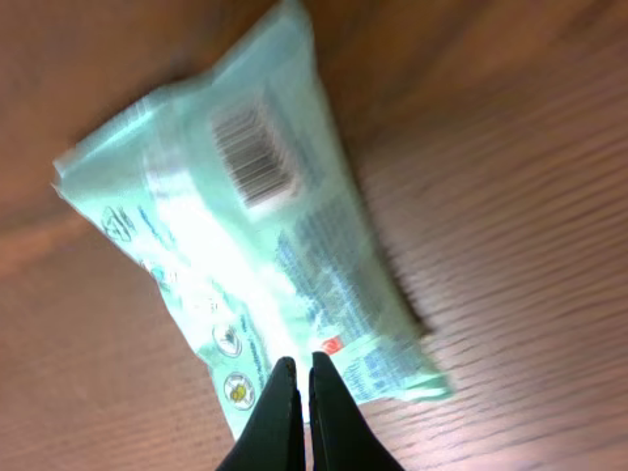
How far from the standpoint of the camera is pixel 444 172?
5.19 inches

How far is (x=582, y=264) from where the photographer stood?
0.469ft

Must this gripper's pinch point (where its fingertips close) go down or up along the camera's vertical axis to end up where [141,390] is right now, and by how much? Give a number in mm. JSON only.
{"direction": "down", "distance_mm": 32}

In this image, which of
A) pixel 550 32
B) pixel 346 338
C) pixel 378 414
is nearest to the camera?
pixel 550 32

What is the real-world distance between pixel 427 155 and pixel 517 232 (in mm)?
40

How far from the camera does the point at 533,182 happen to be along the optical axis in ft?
0.43

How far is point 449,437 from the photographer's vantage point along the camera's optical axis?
0.589 ft

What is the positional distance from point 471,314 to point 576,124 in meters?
0.07

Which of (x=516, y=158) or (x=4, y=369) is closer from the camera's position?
(x=516, y=158)

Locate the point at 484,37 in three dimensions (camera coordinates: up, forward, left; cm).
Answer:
(5.3, 11.6, -4.6)

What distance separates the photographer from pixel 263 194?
0.12 meters

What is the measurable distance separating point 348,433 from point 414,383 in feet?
0.36

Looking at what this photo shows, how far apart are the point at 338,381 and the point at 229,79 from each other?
8.7 cm

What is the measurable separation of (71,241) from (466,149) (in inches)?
5.39

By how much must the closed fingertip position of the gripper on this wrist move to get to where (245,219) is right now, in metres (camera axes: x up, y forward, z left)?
(0.039, 0.032, 0.016)

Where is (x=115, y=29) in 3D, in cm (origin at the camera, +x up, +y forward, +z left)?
(5.9, 11.8, 5.7)

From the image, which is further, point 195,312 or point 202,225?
point 195,312

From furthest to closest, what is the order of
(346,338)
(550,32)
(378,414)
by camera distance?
(378,414), (346,338), (550,32)

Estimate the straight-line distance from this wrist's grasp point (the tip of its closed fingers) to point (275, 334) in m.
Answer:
0.05

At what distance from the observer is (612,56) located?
0.383ft

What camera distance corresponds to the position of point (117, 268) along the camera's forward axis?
152 millimetres

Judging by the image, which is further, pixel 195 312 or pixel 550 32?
pixel 195 312

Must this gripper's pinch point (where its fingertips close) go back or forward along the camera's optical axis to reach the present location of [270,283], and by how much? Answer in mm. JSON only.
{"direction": "forward", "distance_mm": 42}

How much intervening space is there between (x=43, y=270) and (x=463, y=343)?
0.16 metres

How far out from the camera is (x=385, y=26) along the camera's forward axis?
115 mm

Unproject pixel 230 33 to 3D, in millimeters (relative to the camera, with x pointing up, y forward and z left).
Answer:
(57, 117, 23)

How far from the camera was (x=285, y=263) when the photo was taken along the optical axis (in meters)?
0.13
